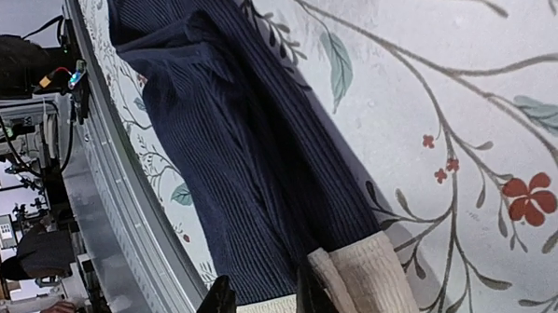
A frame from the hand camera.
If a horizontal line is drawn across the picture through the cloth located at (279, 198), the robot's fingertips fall below it.
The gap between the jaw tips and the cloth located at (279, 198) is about 3.0 cm.
